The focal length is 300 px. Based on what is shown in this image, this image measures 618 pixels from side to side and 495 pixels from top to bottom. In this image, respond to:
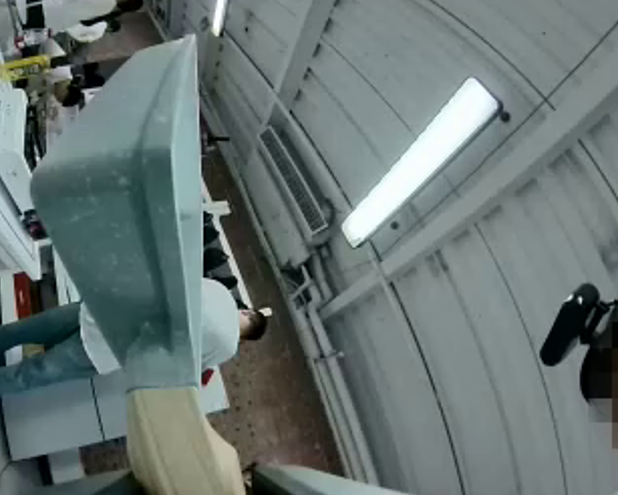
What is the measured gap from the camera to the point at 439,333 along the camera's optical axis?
215.3 cm

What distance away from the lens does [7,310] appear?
131.7cm

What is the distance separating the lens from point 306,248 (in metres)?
2.807

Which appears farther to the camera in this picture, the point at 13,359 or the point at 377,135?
the point at 377,135

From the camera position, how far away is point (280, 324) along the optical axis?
2.934m

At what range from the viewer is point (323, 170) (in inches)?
101.55

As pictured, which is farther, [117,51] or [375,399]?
[117,51]

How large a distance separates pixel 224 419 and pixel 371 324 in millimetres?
1527

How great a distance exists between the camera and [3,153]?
424mm

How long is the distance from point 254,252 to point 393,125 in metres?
1.754

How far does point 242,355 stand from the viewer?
2.605m

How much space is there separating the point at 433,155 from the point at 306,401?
2.236 meters

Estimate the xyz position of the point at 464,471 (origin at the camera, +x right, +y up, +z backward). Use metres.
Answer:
(1.273, -1.517, -1.899)

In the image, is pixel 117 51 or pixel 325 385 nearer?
pixel 325 385

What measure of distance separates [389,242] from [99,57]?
505.4cm

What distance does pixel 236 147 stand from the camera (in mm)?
4007

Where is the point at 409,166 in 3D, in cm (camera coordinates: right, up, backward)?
(55.0, 44.3, -175.0)
